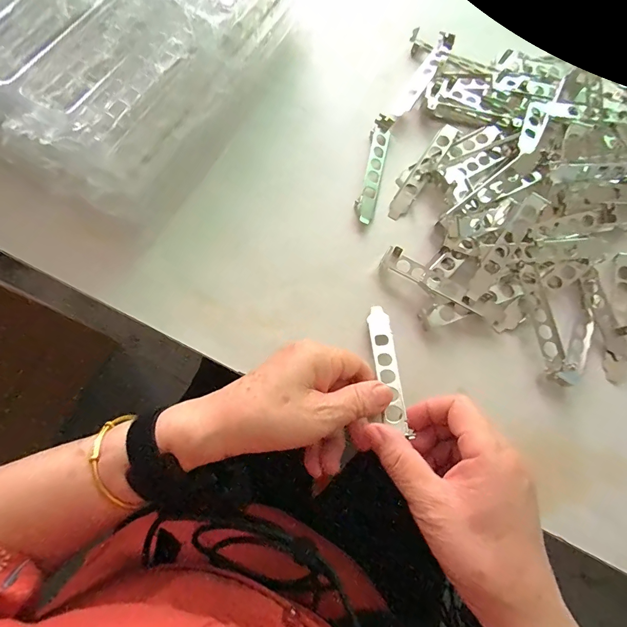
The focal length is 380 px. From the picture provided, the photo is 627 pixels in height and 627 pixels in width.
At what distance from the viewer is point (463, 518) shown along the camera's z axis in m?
0.221

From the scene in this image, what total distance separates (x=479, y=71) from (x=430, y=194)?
0.540 ft

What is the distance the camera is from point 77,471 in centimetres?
25.0

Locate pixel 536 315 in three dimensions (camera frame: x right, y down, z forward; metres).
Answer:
(0.200, 0.002, 0.338)

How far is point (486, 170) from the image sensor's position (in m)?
0.382

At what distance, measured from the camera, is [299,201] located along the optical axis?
14.95 inches

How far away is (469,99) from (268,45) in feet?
0.744

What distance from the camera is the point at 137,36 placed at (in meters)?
0.305

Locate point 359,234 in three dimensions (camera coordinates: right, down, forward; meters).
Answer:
(0.045, -0.078, 0.372)

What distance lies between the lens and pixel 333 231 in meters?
0.372

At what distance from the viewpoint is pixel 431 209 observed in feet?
1.240

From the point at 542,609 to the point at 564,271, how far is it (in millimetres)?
267

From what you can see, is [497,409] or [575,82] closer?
[497,409]

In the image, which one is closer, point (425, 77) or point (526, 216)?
point (526, 216)

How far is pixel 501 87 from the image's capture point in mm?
401

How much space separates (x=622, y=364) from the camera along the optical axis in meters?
0.330

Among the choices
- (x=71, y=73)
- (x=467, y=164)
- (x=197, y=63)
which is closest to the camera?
(x=71, y=73)

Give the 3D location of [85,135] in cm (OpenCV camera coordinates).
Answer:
(-16.2, -12.7, 26.9)

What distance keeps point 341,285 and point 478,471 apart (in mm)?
191

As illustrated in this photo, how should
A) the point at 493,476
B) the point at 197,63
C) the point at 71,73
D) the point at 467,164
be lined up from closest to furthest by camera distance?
the point at 493,476
the point at 71,73
the point at 197,63
the point at 467,164

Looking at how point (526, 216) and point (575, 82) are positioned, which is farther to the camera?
point (575, 82)

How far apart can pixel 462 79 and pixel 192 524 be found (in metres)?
0.511

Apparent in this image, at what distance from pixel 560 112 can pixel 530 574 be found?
0.420 meters
